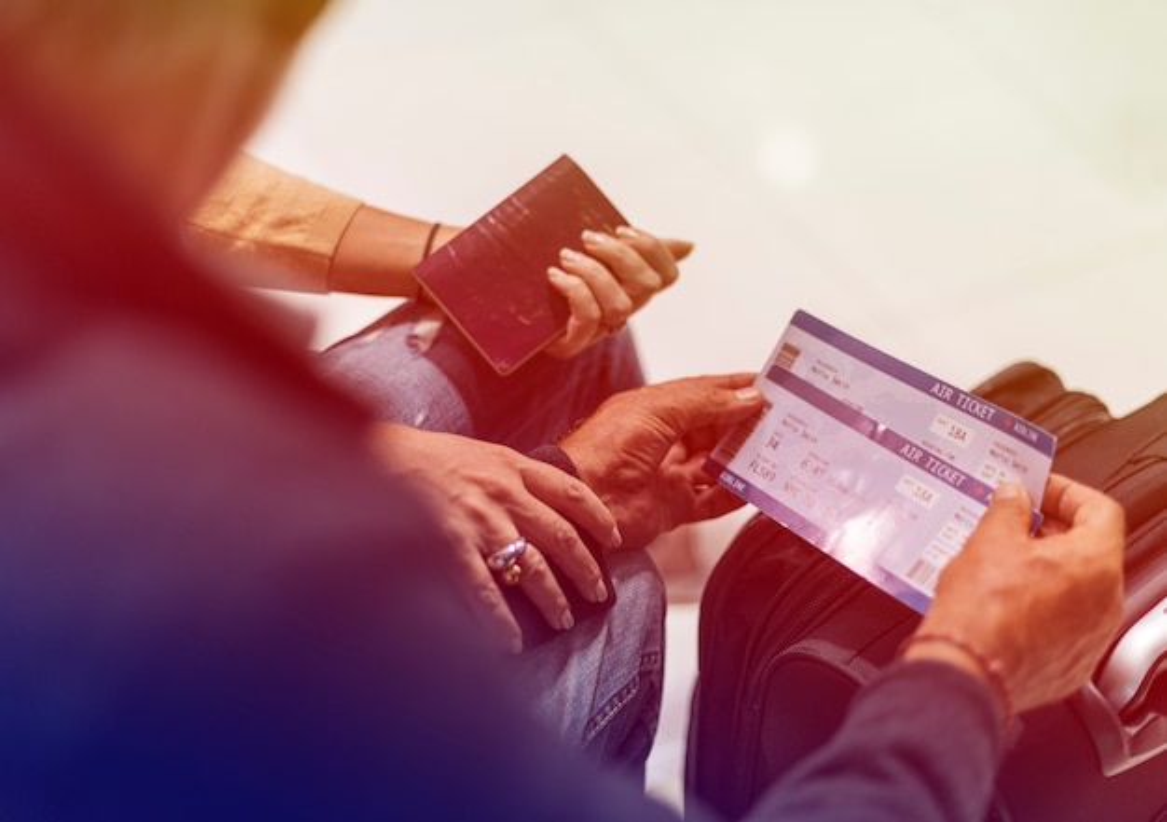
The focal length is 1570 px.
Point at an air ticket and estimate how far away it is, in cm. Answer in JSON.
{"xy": [875, 457], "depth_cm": 91.3}
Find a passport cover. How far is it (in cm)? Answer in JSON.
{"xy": [517, 263], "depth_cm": 99.9}
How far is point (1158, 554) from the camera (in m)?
0.87
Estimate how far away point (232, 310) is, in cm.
59.1
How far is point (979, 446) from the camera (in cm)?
89.3
